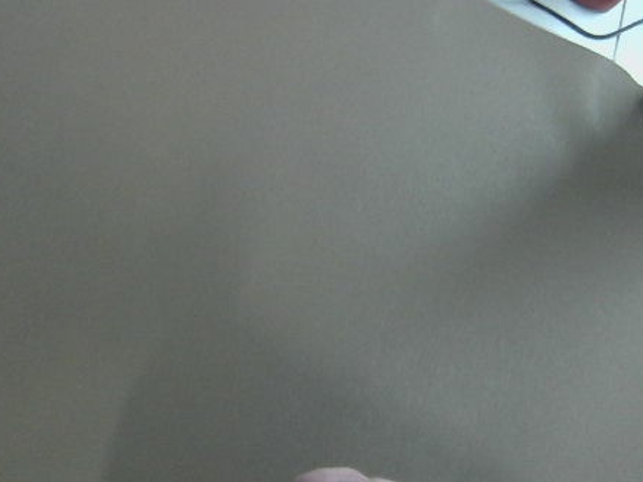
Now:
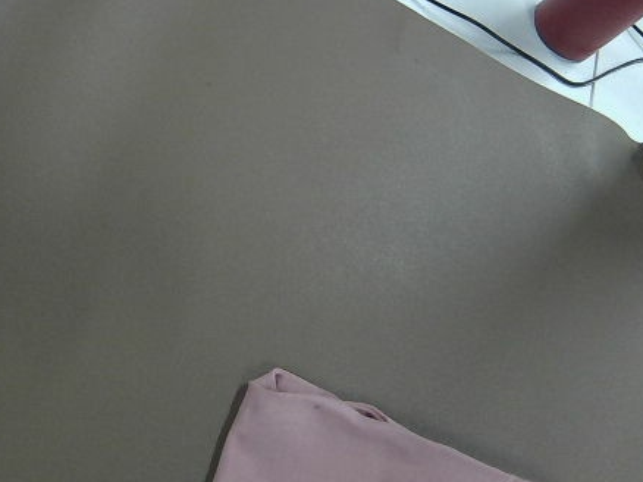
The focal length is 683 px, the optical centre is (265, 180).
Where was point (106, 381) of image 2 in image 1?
[4, 327]
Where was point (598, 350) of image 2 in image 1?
[582, 313]
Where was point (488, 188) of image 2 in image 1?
[462, 135]
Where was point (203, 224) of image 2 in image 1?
[128, 166]
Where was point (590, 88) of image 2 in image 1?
[614, 41]
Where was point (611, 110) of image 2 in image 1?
[637, 64]
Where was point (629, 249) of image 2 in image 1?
[628, 203]
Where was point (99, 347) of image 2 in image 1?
out of view
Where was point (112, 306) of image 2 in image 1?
[18, 249]
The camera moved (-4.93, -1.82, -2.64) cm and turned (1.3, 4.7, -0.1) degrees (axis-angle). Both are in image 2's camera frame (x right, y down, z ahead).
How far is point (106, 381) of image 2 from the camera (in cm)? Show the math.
In image 1: (4, 327)
Lens distortion: small
Without the rotation = (4, 327) rotated by (-1.3, -4.7, 0.1) degrees = (-64, 348)
Parallax in x = -64 − 106 = -170 px
Pixels from centre = -64 − 265 = -329 px
Depth = (focal length × move right − pixels from centre × move ahead) / parallax = (683 × (-4.93) − (-329) × (-2.64)) / (-170) = (-3367.19 − 868.56) / (-170) = -4235.75 / (-170) = 24.9 cm
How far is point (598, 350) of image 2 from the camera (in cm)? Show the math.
In image 1: (582, 313)
Lens distortion: small
Without the rotation = (582, 313) rotated by (-1.3, -4.7, 0.1) degrees = (517, 325)
Parallax in x = 517 − 598 = -81 px
Pixels from centre = 517 − 265 = 252 px
Depth = (focal length × move right − pixels from centre × move ahead) / parallax = (683 × (-4.93) − 252 × (-2.64)) / (-81) = (-3367.19 − (-665.28)) / (-81) = -2701.91 / (-81) = 33.4 cm
